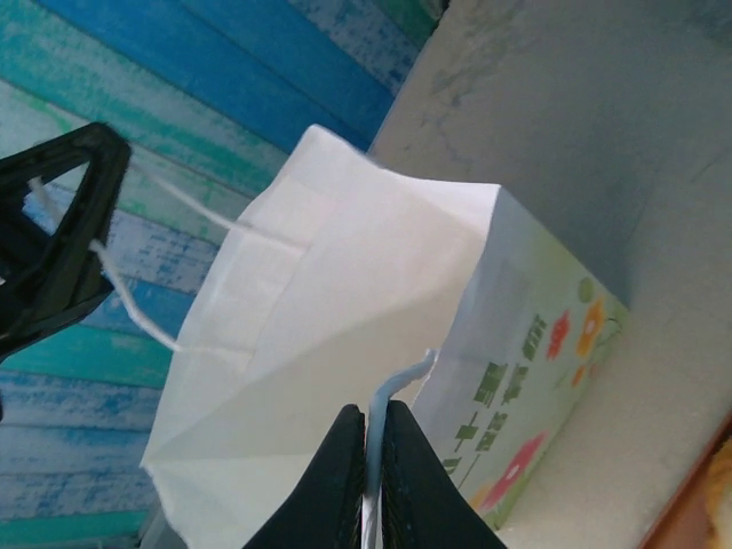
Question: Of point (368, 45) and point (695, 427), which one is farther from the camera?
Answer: point (368, 45)

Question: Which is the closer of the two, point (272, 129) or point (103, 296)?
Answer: point (103, 296)

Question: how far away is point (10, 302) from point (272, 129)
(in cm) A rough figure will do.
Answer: 49

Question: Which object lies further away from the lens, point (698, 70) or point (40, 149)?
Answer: point (698, 70)

